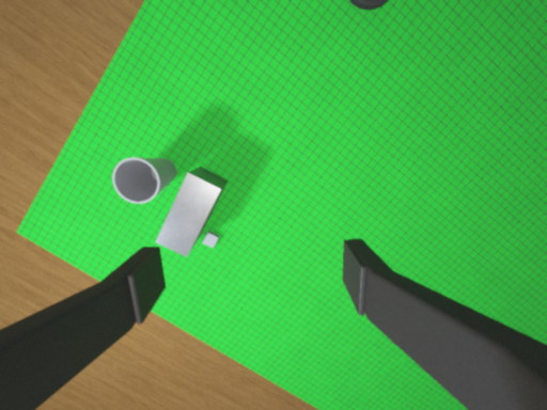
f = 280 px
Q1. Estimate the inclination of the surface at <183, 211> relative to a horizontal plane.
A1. 0°

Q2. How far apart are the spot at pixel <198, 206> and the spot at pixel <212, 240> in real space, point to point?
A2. 11 centimeters

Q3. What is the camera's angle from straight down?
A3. 14°

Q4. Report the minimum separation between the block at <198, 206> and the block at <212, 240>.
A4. 1 centimeter

